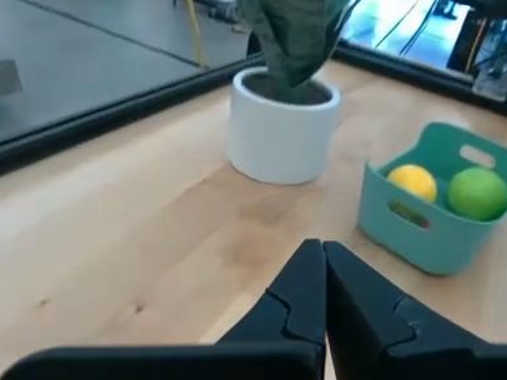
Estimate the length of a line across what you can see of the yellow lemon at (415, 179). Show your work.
Physical size ≈ 3.6 cm
Edges: (395, 169), (436, 190)
Apparent size = √((436 - 395)² + (190 - 169)²) = 46 px
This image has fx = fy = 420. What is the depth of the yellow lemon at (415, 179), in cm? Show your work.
Depth = focal length · physical size / apparent size = 420 · 3.6 / 46 = 32.9 cm
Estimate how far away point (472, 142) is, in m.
0.370
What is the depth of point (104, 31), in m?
3.165
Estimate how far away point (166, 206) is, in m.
0.320
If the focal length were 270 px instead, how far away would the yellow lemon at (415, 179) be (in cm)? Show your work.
Depth = focal length · physical size / apparent size = 270 · 3.6 / 46 = 21.1 cm
